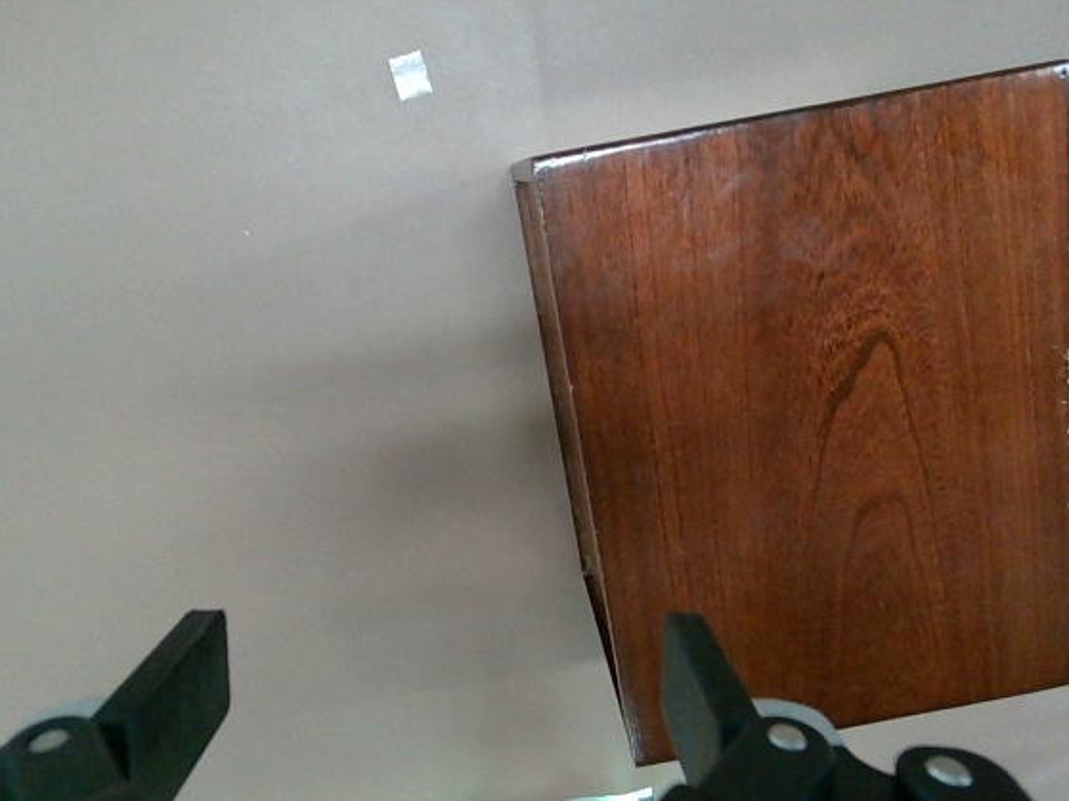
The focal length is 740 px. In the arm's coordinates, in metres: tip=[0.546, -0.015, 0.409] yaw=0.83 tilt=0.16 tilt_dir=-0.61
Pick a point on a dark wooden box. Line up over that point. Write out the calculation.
Dark wooden box: at (804, 308)
Going straight down, the gripper lands at: (468, 303)
Gap right in the image ~ 0.165 m
Gap up in the image ~ 0.032 m
Image right, in the arm's axes = (cos(yaw), sin(yaw)) = (cos(0.83), sin(0.83)) = (0.675, 0.738)
Image up, in the arm's axes = (-sin(yaw), cos(yaw)) = (-0.738, 0.675)
Move = gap right * image right + gap up * image up = 0.165 * (0.675, 0.738) + 0.032 * (-0.738, 0.675) = (0.088, 0.143) m
Target = tip + move = (0.546, -0.015) + (0.088, 0.143) = (0.634, 0.128) m
Length of the move = sqrt(0.088**2 + 0.143**2) = 0.168 m
Lined up to begin with (within 0.02 m)? 0.168 >= 0.02, so no
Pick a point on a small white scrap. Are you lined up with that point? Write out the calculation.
Small white scrap: at (408, 69)
Going straight down, the gripper lands at: (468, 303)
Gap right in the image ~ -0.039 m
Gap up in the image ~ 0.167 m
Image right, in the arm's axes = (cos(yaw), sin(yaw)) = (cos(0.83), sin(0.83)) = (0.675, 0.738)
Image up, in the arm's axes = (-sin(yaw), cos(yaw)) = (-0.738, 0.675)
Move = gap right * image right + gap up * image up = -0.039 * (0.675, 0.738) + 0.167 * (-0.738, 0.675) = (-0.150, 0.084) m
Target = tip + move = (0.546, -0.015) + (-0.150, 0.084) = (0.396, 0.069) m
Length of the move = sqrt((-0.150)**2 + 0.084**2) = 0.172 m
Lined up (within 0.02 m)? 0.172 >= 0.02, so no
